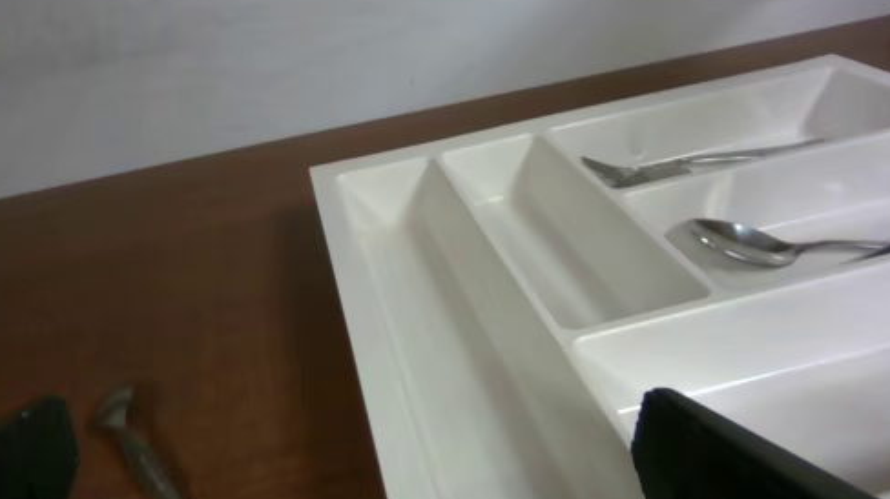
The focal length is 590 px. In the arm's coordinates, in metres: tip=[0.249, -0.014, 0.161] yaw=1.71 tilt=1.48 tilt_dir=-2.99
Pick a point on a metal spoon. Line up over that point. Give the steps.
Metal spoon: at (732, 239)
Going straight down, the gripper lands: below the picture
Gap right in the picture ~ 0.209 m
Gap up in the picture ~ 0.239 m
Picture right, in the arm's axes = (cos(yaw), sin(yaw)) = (cos(1.71), sin(1.71)) = (-0.139, 0.990)
Picture up, in the arm's axes = (-sin(yaw), cos(yaw)) = (-0.990, -0.139)
Move = gap right * picture right + gap up * picture up = 0.209 * (-0.139, 0.990) + 0.239 * (-0.990, -0.139) = (-0.266, 0.174) m
Goal = tip + move = (0.249, -0.014) + (-0.266, 0.174) = (-0.017, 0.160) m
Length of the move = sqrt((-0.266)**2 + 0.174**2) = 0.318 m
Lined up to begin with (within 0.02 m)? 0.318 >= 0.02, so no
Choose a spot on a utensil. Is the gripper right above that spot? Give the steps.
Utensil: at (144, 461)
Going straight down, the gripper lands: below the picture
Gap right in the picture ~ -0.132 m
Gap up in the picture ~ 0.123 m
Picture right, in the arm's axes = (cos(yaw), sin(yaw)) = (cos(1.71), sin(1.71)) = (-0.139, 0.990)
Picture up, in the arm's axes = (-sin(yaw), cos(yaw)) = (-0.990, -0.139)
Move = gap right * picture right + gap up * picture up = -0.132 * (-0.139, 0.990) + 0.123 * (-0.990, -0.139) = (-0.103, -0.148) m
Goal = tip + move = (0.249, -0.014) + (-0.103, -0.148) = (0.146, -0.162) m
Length of the move = sqrt((-0.103)**2 + (-0.148)**2) = 0.180 m
Lined up (within 0.02 m)? 0.180 >= 0.02, so no
